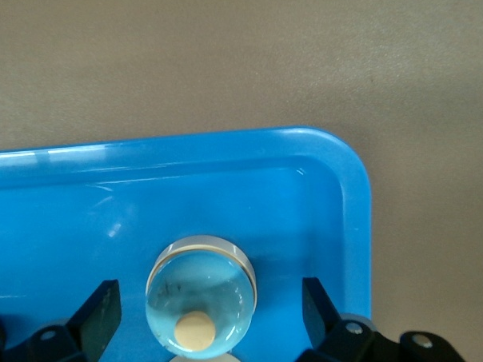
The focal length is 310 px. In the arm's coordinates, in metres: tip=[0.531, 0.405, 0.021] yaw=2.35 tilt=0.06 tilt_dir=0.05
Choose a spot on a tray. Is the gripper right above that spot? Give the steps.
Tray: at (70, 217)
Where the gripper would land: (211, 284)
Error right in the image ≈ -0.084 m
Error up in the image ≈ 0.030 m
Image right, in the arm's axes = (cos(yaw), sin(yaw)) = (cos(2.35), sin(2.35)) = (-0.703, 0.711)
Image up, in the arm's axes = (-sin(yaw), cos(yaw)) = (-0.711, -0.703)
Move = error right × image right + error up × image up = -0.084 × (-0.703, 0.711) + 0.030 × (-0.711, -0.703) = (0.038, -0.081) m
New position = tip + move = (0.531, 0.405) + (0.038, -0.081) = (0.569, 0.324) m
Distance to move = √(0.038² + (-0.081)²) = 0.089 m
Lined up (within 0.02 m)? 0.089 ≥ 0.02, so no
